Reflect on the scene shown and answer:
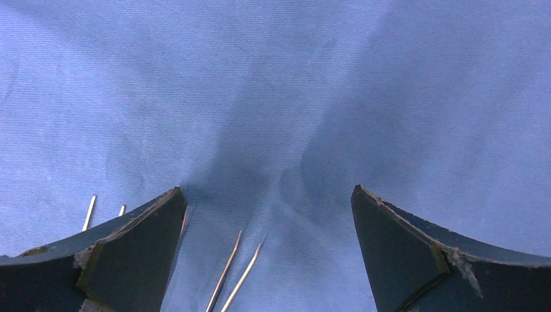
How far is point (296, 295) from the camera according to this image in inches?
6.60

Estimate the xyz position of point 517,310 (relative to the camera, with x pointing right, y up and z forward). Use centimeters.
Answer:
(4.4, -2.8, 5.4)

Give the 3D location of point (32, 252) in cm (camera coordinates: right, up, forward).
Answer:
(-5.9, -2.4, 7.2)

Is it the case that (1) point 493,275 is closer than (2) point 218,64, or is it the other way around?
(1) point 493,275

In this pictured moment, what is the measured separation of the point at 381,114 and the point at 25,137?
173 mm

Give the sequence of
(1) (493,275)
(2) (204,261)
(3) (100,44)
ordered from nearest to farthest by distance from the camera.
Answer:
1. (1) (493,275)
2. (3) (100,44)
3. (2) (204,261)

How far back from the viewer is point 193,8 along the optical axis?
0.136 meters

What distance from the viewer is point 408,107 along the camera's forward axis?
0.152 m

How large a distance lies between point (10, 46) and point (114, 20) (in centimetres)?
4.8

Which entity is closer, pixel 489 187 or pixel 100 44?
pixel 100 44

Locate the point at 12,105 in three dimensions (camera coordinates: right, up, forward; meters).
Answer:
(-0.122, 0.024, 0.137)

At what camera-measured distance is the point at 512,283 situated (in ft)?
0.169

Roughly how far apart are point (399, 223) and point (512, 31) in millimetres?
123

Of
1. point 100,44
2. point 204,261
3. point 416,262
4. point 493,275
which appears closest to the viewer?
point 493,275

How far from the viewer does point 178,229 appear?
5.46 inches

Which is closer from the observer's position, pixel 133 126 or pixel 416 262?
pixel 416 262

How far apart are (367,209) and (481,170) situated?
0.081m

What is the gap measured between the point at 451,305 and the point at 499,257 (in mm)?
15

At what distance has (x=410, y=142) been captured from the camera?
156mm

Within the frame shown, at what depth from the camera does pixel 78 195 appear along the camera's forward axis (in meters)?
0.147

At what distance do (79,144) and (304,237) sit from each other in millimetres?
122

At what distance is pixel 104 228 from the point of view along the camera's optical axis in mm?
92

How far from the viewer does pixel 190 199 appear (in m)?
0.152
